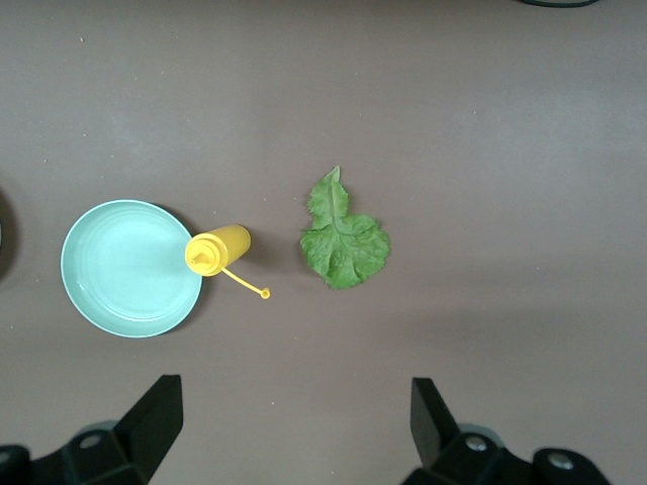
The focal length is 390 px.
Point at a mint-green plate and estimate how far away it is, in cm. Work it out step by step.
Location: (128, 280)
Endpoints: (111, 201), (147, 336)
Size in the image = sqrt((147 - 111)**2 + (336 - 201)**2) = 140 px
Actual size ~ 19.7 cm
Depth = focal length * actual size / size in the image = 390 * 19.7 / 140 = 54.9 cm
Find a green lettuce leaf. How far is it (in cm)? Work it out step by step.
Location: (347, 248)
Endpoints: (310, 197), (367, 278)
Size in the image = sqrt((367 - 310)**2 + (278 - 197)**2) = 99 px
Actual size ~ 14.2 cm
Depth = focal length * actual size / size in the image = 390 * 14.2 / 99 = 55.9 cm
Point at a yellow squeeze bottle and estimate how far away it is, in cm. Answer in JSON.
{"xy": [216, 248], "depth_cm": 41.6}
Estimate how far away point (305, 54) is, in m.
0.528
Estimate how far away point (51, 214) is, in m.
0.560
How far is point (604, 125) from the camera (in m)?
0.540
